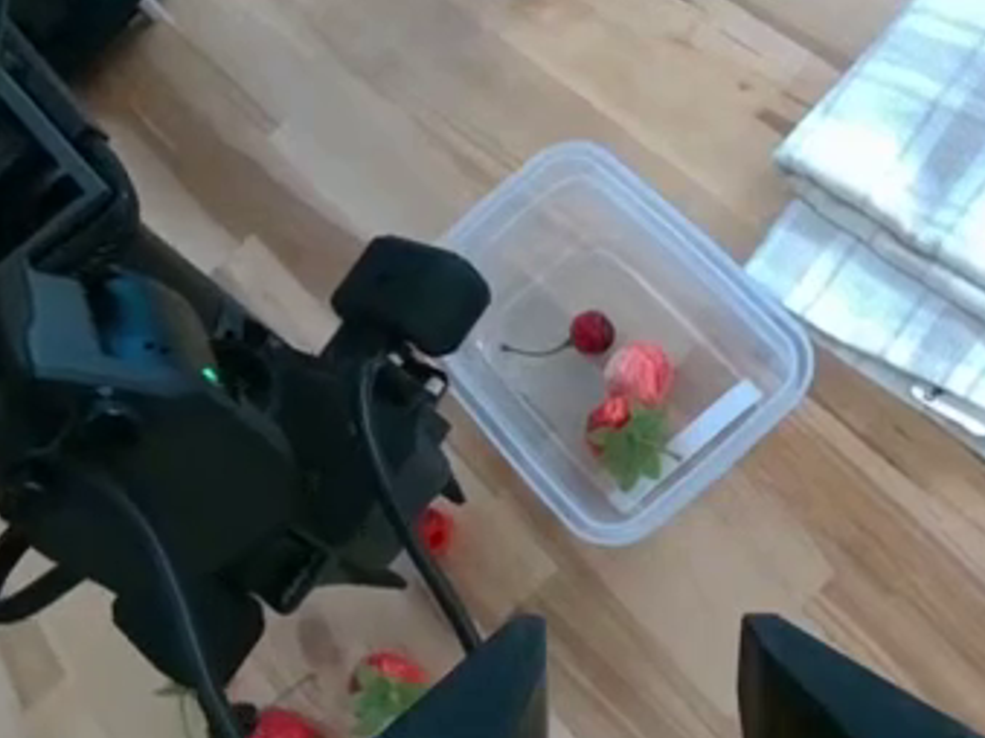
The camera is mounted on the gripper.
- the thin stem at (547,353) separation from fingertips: 36.3 centimetres
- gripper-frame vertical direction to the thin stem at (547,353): down
